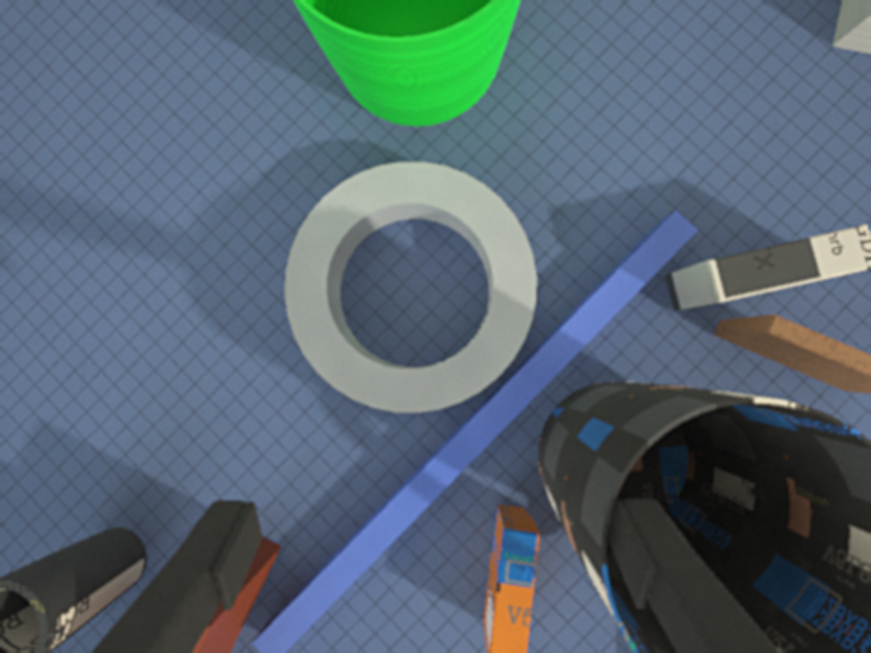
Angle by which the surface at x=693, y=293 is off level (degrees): 90
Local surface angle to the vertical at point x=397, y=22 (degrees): 90
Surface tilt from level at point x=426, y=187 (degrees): 0
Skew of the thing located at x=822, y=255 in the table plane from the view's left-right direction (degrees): 13
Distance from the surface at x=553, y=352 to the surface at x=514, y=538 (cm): 8.2
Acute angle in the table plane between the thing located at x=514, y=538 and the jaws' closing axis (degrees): 83
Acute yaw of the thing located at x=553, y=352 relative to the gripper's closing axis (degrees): 45
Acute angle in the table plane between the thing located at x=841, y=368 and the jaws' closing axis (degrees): 24
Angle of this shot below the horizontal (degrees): 86
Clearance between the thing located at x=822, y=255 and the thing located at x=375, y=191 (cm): 6.7
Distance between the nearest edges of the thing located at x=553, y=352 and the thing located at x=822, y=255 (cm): 0.7
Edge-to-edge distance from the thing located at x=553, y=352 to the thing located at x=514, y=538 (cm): 2.6
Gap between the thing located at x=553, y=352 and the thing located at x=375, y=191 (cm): 0.6
